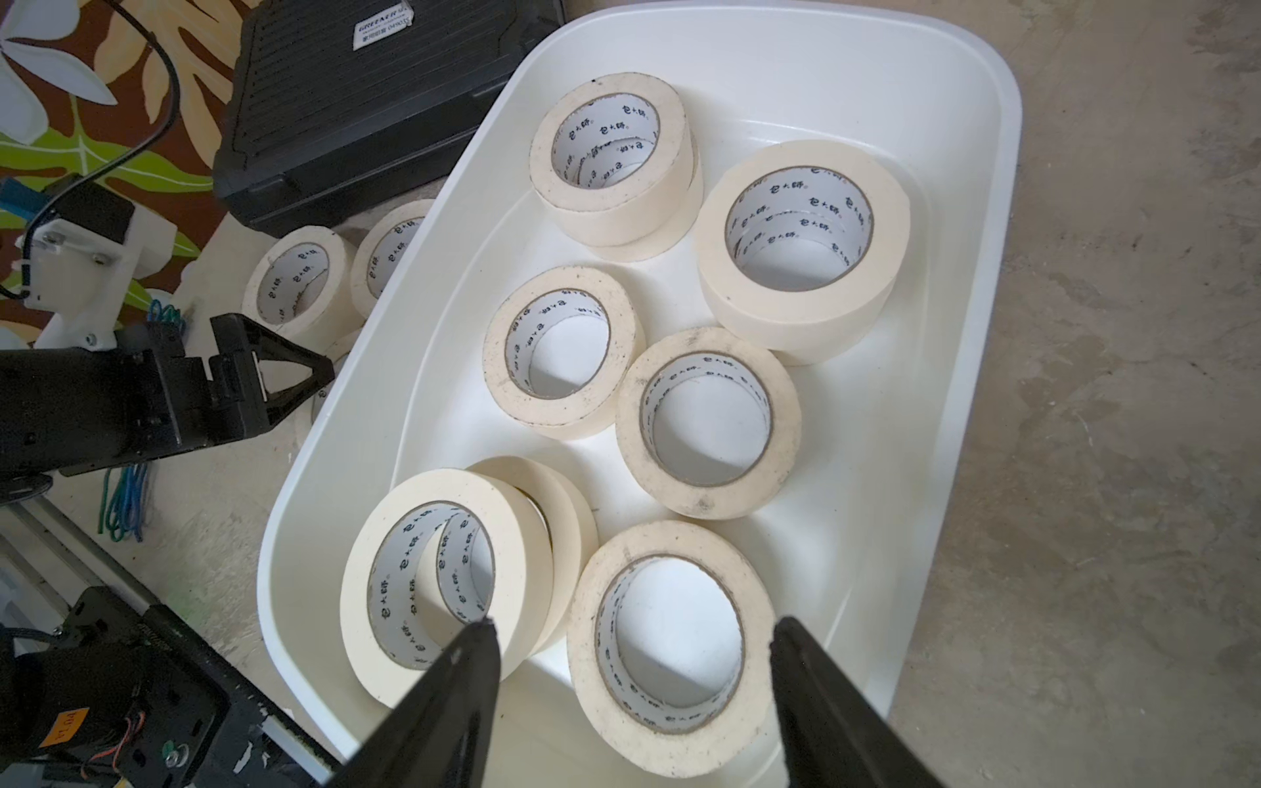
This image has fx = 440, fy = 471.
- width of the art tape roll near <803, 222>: 116 mm.
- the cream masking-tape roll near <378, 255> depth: 397 mm.
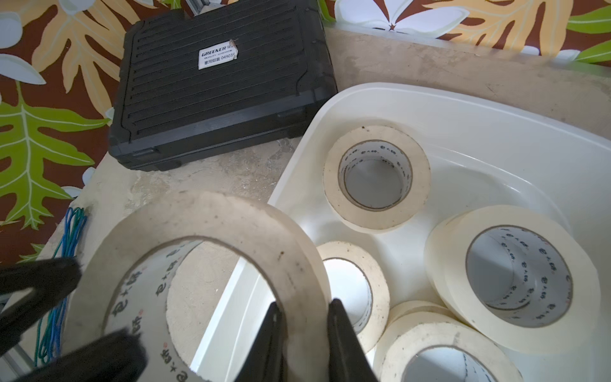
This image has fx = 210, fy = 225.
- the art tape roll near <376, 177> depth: 310 mm.
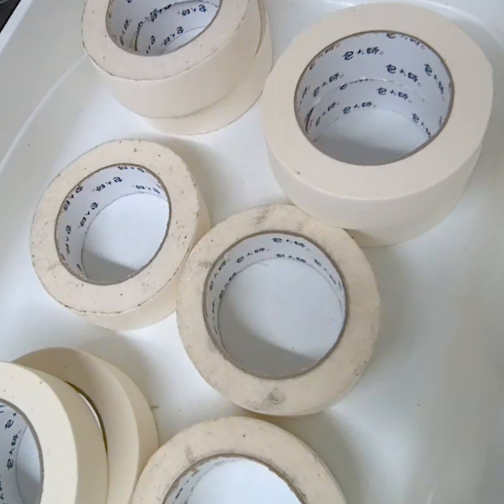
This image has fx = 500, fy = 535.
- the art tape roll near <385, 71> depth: 304 mm.
